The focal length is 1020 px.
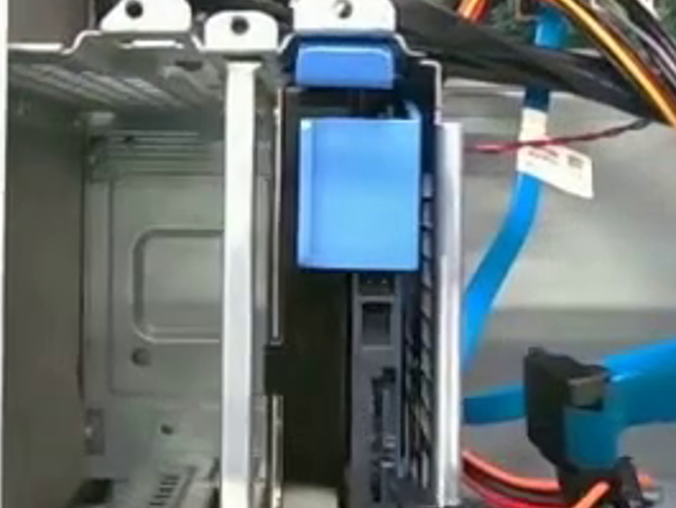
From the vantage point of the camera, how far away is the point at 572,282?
33.6 cm

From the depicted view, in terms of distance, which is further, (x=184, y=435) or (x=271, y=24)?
(x=184, y=435)

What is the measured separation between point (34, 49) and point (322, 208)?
2.24 inches

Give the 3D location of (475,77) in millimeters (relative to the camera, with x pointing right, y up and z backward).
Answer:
(36, 47, -265)

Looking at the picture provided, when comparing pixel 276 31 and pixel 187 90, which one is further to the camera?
pixel 187 90

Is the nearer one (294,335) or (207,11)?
(294,335)

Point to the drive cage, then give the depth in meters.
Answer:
(164,279), 0.331 meters

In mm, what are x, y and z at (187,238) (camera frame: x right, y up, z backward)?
(-49, 5, -330)

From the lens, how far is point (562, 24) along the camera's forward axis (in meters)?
0.274

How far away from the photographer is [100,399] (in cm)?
33.2

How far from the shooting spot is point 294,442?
18.3 cm

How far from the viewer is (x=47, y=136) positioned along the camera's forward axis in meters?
0.278

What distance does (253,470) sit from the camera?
0.605 ft

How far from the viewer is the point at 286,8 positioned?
0.248 meters

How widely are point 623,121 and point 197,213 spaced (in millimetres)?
137

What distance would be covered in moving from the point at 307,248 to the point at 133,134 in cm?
16.8

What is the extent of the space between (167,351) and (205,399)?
0.020 m

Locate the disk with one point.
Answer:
[360, 307]

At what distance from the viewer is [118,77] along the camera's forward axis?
0.229 meters
